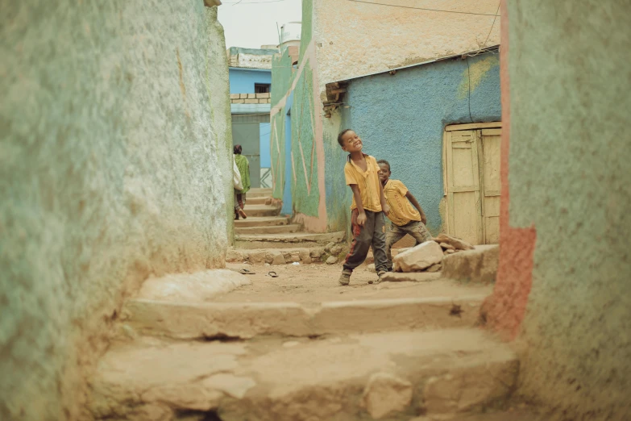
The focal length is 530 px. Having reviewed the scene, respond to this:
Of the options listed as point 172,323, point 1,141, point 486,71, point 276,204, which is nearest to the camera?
point 1,141

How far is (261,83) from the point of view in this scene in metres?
22.6

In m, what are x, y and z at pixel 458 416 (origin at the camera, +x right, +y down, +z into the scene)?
(0.55, 0.79, 2.05)

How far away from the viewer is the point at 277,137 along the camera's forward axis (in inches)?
615

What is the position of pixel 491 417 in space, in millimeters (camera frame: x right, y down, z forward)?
(678, 795, 2057)

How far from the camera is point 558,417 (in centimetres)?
200

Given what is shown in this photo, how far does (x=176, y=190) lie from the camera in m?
3.05

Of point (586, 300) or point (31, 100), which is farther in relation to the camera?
point (586, 300)

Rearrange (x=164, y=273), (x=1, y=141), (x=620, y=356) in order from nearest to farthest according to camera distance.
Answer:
(x=1, y=141)
(x=620, y=356)
(x=164, y=273)

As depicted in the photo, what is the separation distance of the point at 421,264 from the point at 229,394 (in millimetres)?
2614

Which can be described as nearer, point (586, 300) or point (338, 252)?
point (586, 300)

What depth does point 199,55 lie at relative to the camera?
379 cm

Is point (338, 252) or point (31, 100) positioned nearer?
point (31, 100)

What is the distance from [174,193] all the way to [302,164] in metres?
8.49

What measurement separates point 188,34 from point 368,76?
16.9 feet

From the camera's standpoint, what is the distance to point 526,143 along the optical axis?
2.18 metres

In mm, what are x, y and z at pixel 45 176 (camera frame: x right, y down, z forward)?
(-879, -112, 1742)

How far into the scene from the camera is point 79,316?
6.38 ft

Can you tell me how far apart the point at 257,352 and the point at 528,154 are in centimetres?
139

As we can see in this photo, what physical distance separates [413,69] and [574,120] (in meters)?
6.51

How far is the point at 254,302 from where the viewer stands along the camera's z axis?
2.59 meters

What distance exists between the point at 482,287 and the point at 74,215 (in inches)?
79.8

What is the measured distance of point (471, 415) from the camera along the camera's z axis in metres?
2.06
